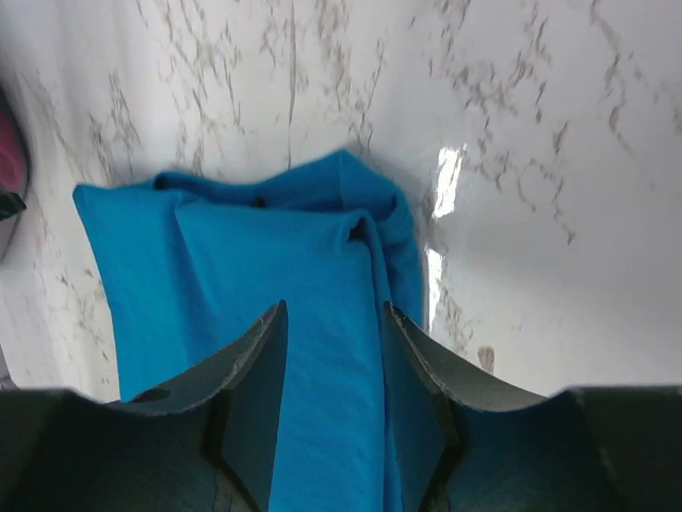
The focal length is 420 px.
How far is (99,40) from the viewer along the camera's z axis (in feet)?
0.881

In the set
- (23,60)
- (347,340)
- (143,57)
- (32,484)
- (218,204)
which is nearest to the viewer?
(32,484)

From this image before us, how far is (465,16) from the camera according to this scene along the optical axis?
143 millimetres

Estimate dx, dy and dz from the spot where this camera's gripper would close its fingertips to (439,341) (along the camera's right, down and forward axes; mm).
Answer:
(47, 17, 38)

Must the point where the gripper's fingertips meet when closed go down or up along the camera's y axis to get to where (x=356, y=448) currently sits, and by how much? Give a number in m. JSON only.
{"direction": "down", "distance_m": 0.072}

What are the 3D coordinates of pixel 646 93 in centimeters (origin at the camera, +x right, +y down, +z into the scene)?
(9.1, -4.8, 12.2)

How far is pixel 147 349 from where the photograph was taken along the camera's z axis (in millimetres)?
292

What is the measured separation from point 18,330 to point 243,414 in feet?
2.111

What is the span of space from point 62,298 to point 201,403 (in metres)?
0.460

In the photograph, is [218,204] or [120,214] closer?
[218,204]

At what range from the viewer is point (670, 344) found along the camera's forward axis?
13.6 centimetres

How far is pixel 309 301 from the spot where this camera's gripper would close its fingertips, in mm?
47

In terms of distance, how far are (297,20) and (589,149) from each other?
130 mm

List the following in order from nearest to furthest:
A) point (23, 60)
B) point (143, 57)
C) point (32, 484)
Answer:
point (32, 484) → point (143, 57) → point (23, 60)

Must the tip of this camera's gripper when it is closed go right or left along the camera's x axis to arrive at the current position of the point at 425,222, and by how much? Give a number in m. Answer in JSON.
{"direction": "right", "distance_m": 0.038}

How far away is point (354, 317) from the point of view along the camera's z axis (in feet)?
0.594

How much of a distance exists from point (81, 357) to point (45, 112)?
0.859 ft

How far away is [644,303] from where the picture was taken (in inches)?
5.40

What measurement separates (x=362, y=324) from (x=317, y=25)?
130 millimetres

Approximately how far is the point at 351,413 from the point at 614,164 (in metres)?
0.148

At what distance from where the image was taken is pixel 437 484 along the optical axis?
0.227 feet

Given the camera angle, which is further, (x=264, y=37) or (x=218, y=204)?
(x=218, y=204)

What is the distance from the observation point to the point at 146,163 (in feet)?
0.912

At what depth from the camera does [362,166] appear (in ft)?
0.588

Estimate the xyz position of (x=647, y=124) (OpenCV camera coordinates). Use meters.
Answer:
(0.093, -0.040, 0.124)

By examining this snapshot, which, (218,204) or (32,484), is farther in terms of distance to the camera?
(218,204)

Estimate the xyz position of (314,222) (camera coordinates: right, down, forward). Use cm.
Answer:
(-1.0, -1.5, 17.7)
